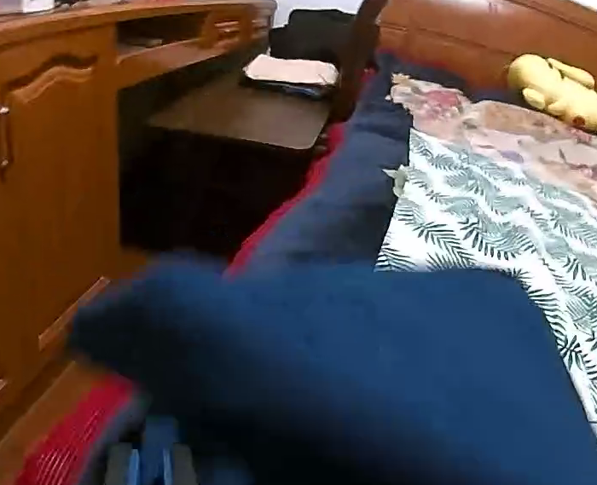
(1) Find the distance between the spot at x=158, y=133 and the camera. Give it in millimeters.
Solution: 1298
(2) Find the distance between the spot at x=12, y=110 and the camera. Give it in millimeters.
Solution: 685
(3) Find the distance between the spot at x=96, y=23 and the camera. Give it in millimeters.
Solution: 840
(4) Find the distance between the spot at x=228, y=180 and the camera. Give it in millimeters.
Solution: 1353
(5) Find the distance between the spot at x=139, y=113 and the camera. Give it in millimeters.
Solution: 1313
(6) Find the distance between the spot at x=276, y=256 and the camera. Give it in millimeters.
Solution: 579
